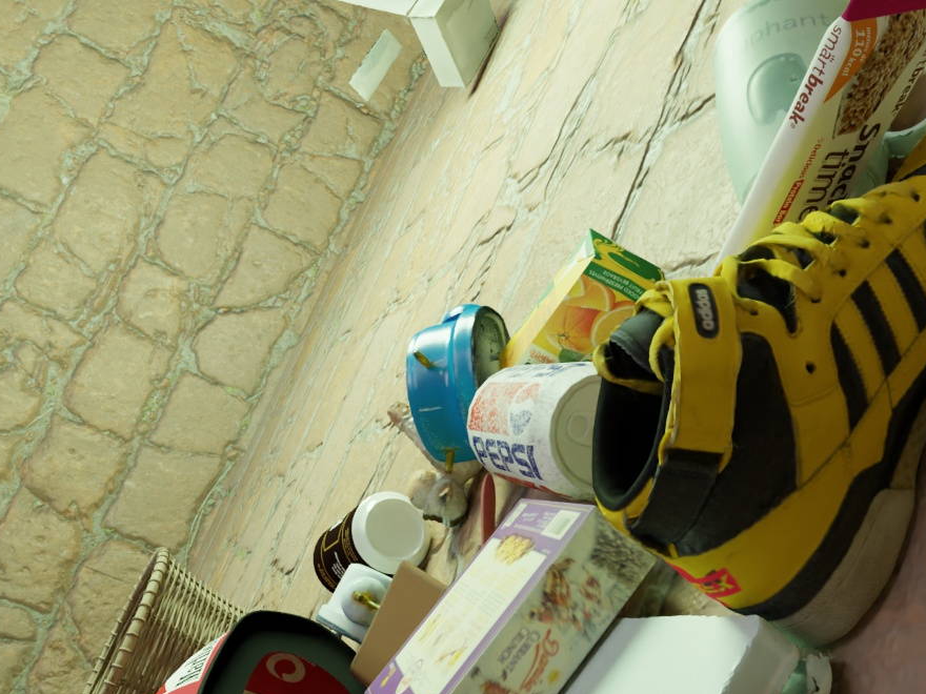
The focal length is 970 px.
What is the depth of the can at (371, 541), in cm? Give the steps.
Edges: (313, 559), (427, 528)
Real size ≈ 10.5 cm
Size in pixels = sqrt((427 - 313)^2 + (559 - 528)^2) = 118 px
Depth = focal length * real size / size in pixels = 970 * 10.5 / 118 = 86.3 cm
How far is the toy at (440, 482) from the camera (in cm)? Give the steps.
Edges: (386, 410), (472, 480)
Real size ≈ 9.2 cm
Size in pixels = sqrt((472 - 386)^2 + (480 - 410)^2) = 111 px
Depth = focal length * real size / size in pixels = 970 * 9.2 / 111 = 80.4 cm
